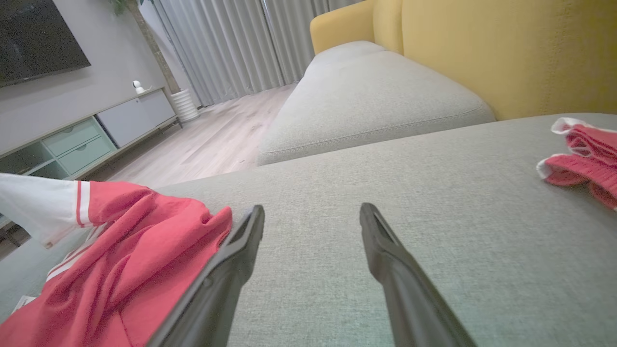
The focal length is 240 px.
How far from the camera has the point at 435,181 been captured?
0.244 metres

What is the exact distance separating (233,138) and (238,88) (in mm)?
2044

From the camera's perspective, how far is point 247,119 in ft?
7.674

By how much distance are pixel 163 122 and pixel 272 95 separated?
1319 millimetres

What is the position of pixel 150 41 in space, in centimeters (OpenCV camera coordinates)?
(-185.4, -177.5, 267.6)

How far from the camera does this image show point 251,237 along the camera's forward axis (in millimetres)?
89

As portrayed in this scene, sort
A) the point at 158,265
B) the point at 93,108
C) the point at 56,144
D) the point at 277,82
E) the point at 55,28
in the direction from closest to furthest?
1. the point at 158,265
2. the point at 56,144
3. the point at 55,28
4. the point at 93,108
5. the point at 277,82

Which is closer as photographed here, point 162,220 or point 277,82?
point 162,220

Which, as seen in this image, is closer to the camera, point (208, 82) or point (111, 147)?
point (111, 147)

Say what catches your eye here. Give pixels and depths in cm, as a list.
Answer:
- garment [120,250]: 23.0 cm
- yellow backrest [506,52]: 44.7 cm

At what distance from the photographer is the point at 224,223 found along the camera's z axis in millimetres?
239

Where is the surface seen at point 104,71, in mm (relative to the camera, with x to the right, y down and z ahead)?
(-2124, -1267, 2354)

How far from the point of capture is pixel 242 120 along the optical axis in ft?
7.738

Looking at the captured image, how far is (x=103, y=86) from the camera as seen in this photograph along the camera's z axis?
7.629 feet

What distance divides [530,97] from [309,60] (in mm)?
3320

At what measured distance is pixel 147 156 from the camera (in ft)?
7.258

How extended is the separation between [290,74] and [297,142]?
3273 millimetres

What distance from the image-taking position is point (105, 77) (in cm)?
235.6
